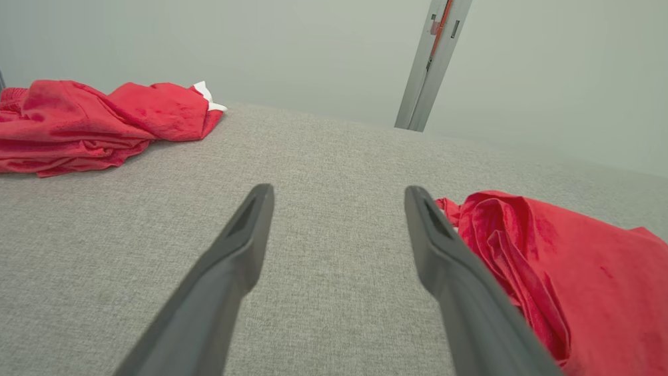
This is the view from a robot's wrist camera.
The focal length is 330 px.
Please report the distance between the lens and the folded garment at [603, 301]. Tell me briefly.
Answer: The folded garment at [603, 301] is at a depth of 201 mm.
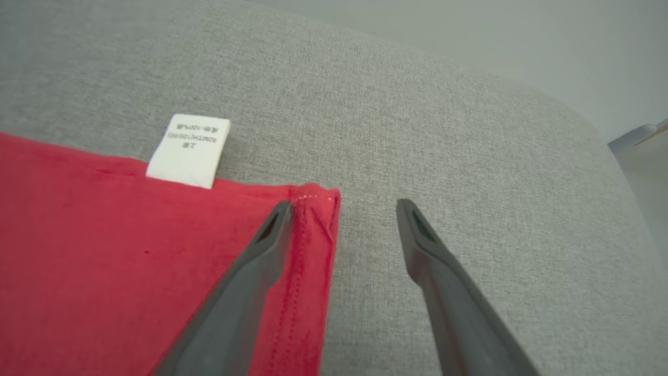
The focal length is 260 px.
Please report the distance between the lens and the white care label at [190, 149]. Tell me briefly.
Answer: The white care label at [190, 149] is at a depth of 107 mm.
